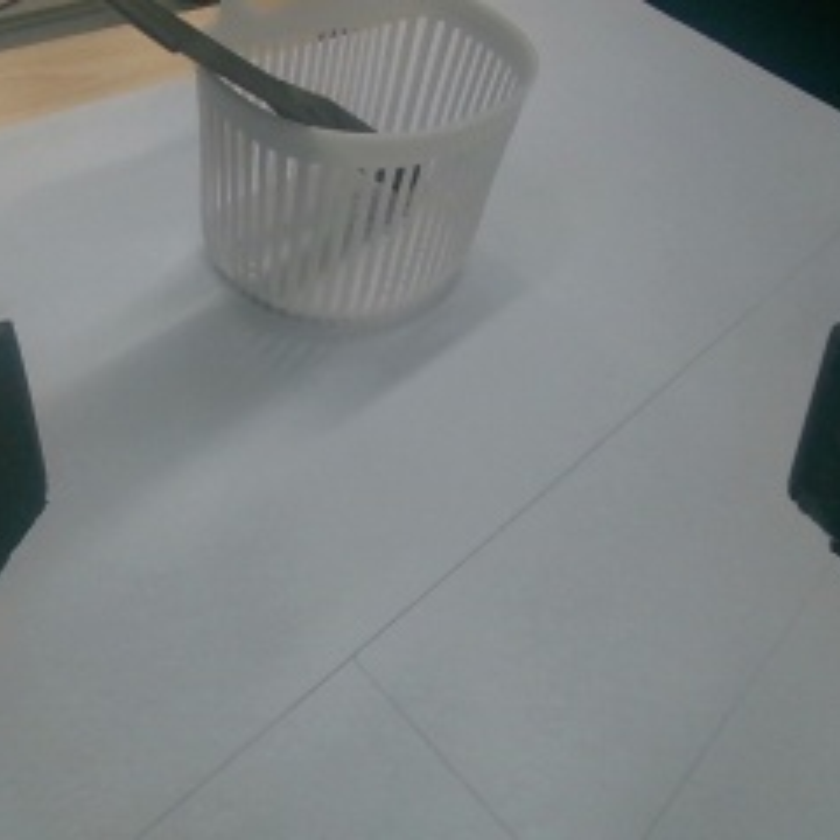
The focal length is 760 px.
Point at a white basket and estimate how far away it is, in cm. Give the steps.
Location: (337, 211)
Endpoints: (204, 161), (498, 161)
Size in the image = 498 − 204 = 294 px
True size ≈ 11.0 cm
Depth = focal length × true size / size in the image = 760 × 11.0 / 294 = 28.4 cm
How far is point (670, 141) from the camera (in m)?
0.47
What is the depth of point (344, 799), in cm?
20.6
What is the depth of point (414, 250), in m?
0.29
